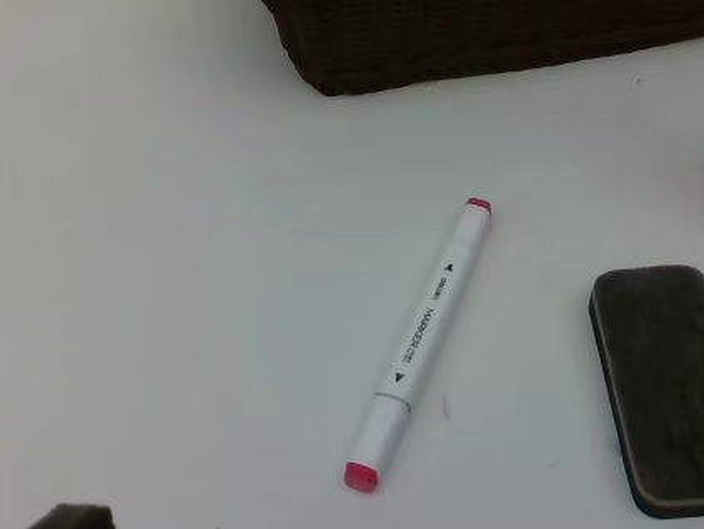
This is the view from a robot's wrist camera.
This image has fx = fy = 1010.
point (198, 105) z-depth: 22 inches.
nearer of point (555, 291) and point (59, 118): Point (555, 291).
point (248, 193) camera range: 21 inches.
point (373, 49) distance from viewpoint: 21 inches.
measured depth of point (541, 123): 21 inches.
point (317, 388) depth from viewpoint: 18 inches.
